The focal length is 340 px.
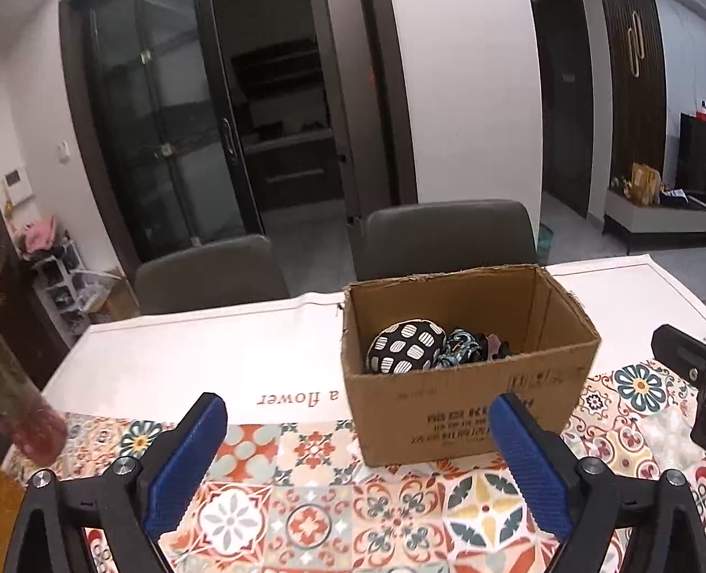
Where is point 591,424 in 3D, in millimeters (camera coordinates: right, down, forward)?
(292, 165, 311)

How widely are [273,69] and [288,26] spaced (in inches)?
19.25

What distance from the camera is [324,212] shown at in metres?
3.203

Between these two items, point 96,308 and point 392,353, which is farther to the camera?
point 96,308

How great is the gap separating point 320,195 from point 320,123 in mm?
778

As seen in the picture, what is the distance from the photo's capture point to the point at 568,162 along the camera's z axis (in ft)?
8.769

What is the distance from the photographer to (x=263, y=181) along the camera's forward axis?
3243mm

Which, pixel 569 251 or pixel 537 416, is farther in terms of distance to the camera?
pixel 569 251

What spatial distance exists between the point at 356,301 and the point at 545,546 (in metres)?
0.341

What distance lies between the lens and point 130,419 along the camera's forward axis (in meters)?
0.430

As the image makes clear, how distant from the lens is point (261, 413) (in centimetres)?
42.3

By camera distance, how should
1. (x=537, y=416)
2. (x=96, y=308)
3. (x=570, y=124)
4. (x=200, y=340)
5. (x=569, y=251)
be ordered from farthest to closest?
(x=570, y=124) → (x=569, y=251) → (x=96, y=308) → (x=200, y=340) → (x=537, y=416)

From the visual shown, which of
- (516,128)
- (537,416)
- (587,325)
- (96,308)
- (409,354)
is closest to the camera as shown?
(587,325)

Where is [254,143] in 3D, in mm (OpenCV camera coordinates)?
(-999, -1451, 3099)

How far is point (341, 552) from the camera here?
253 millimetres

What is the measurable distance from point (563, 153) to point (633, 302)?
3075 millimetres

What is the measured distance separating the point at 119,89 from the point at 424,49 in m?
1.412

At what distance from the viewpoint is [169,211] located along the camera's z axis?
4.975 feet

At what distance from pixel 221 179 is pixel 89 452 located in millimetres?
1325

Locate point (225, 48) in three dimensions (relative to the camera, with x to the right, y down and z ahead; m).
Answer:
(-1.270, -2.380, 2.558)

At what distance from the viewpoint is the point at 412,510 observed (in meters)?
0.282

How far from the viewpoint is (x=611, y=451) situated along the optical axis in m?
0.269

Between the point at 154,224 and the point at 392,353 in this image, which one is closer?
the point at 392,353
